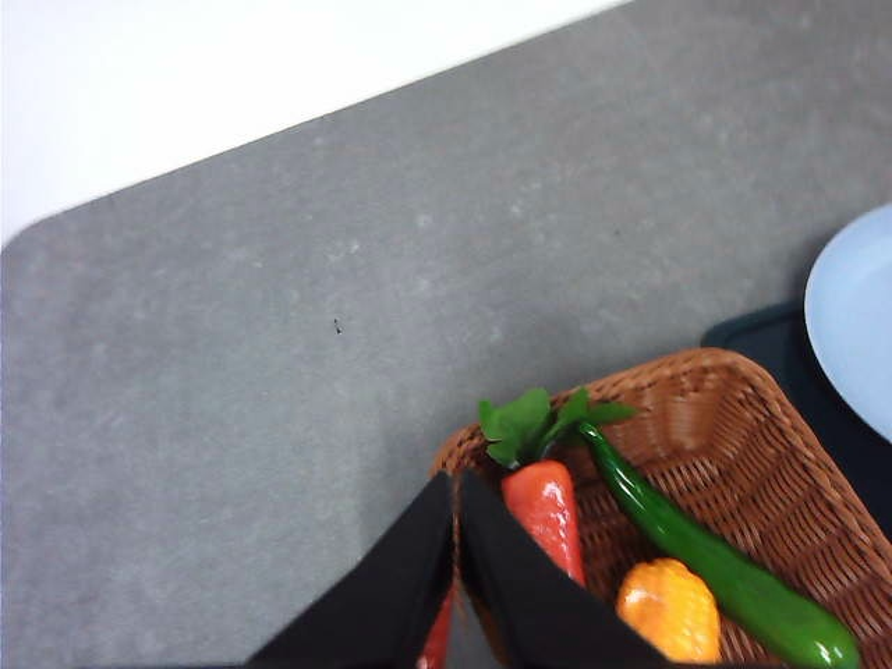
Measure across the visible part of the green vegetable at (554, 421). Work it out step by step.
Actual span ≈ 8.1 cm
Edges: (486, 437), (627, 405)
Apparent span = √((627 - 486)² + (437 - 405)²) = 145 px
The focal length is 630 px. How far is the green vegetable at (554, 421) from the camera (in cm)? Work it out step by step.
Depth = focal length · actual span / apparent span = 630 · 8.1 / 145 = 35.2 cm
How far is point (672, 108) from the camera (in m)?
0.58
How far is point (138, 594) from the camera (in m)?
0.43
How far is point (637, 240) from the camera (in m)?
0.51
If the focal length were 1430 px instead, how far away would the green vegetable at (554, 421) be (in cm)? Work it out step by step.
Depth = focal length · actual span / apparent span = 1430 · 8.1 / 145 = 79.9 cm
